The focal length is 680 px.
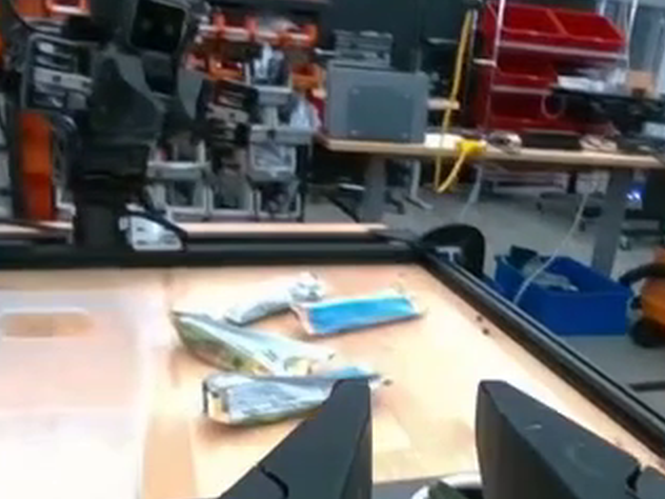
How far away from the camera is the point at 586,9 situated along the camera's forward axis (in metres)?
5.056

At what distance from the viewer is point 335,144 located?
7.592ft

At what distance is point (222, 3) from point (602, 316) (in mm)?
1919

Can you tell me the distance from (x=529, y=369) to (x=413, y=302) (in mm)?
143

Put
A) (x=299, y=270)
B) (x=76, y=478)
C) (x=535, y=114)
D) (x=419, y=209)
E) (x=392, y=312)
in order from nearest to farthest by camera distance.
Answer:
(x=76, y=478) → (x=392, y=312) → (x=299, y=270) → (x=419, y=209) → (x=535, y=114)

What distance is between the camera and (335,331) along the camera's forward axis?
598 mm

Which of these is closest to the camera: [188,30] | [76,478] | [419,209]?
[76,478]

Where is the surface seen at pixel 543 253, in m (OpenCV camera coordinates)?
(1.086, 0.024, 3.457)

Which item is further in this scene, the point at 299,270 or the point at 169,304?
the point at 299,270

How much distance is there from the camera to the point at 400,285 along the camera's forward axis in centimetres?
74.6

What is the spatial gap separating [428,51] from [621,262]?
7.085ft

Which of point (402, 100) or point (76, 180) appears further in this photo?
point (402, 100)

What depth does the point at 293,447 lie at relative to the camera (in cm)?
7.8

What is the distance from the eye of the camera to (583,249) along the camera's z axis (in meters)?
3.534

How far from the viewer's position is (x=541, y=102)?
4.757 m

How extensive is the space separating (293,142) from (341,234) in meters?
1.503

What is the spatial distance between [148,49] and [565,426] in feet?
1.803

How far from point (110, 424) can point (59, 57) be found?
0.283 metres

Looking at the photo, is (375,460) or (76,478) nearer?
(76,478)

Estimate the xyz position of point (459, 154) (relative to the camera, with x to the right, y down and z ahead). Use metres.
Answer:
(0.456, -0.334, 2.439)

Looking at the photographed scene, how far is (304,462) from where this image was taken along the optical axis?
7.4 cm

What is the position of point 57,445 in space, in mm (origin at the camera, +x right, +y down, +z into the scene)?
(-165, 118, 410)

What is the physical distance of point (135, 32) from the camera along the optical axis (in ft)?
1.837
